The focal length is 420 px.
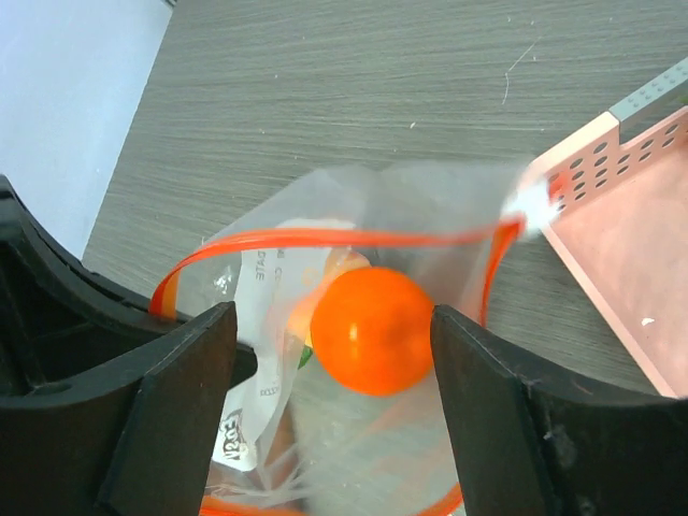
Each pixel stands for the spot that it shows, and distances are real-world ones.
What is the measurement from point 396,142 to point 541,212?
18.8 centimetres

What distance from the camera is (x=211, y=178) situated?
1.688 ft

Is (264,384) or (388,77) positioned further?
(388,77)

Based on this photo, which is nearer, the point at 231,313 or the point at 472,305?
the point at 231,313

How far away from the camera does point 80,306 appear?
128mm

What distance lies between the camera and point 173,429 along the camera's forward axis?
0.095 metres

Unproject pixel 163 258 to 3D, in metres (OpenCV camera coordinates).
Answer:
(-0.217, -0.005, 0.525)

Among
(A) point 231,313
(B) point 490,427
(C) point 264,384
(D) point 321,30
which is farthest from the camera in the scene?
(D) point 321,30

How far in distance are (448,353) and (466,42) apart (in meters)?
0.352

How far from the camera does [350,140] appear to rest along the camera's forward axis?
422 millimetres

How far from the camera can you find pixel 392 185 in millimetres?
384

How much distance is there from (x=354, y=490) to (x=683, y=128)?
34.1 cm

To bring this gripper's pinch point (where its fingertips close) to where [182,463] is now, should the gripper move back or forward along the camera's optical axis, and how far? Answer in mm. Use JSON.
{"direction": "back", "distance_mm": 49}

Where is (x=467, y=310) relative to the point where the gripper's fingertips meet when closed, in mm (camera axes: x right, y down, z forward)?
(100, 18, 171)

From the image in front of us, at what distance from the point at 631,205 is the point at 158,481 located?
31.9 cm

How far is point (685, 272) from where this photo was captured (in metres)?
0.262

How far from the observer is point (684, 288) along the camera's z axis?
0.853ft

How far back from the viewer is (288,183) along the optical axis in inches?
17.70

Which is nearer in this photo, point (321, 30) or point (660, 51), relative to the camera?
point (660, 51)

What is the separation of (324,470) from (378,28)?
1.417 feet

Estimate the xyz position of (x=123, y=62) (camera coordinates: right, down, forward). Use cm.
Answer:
(-34.0, -31.7, 66.2)

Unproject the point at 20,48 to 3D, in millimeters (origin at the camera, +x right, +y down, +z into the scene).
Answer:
(-420, -283, 554)

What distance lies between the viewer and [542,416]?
0.069 meters

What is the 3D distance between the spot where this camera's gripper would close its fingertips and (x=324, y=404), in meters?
0.245

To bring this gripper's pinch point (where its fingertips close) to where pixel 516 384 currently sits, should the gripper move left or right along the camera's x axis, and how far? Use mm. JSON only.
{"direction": "right", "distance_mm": 36}

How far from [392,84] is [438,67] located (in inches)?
1.79

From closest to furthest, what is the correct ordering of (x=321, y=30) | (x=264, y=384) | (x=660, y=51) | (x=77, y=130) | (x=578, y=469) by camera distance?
(x=578, y=469), (x=264, y=384), (x=660, y=51), (x=321, y=30), (x=77, y=130)
